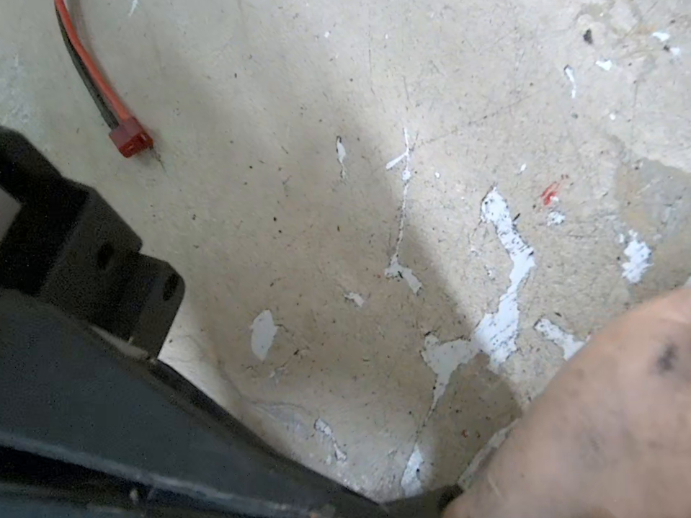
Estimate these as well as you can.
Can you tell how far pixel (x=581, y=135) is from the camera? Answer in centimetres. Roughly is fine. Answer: 16 centimetres.
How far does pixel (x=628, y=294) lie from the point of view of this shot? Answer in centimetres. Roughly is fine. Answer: 14 centimetres.
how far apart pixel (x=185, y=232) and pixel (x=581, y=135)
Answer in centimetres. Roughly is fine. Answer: 16 centimetres.
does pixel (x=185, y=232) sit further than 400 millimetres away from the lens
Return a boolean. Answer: False
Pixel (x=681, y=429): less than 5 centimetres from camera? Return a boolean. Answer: False
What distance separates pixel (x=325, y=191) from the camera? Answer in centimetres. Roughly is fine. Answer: 20 centimetres.
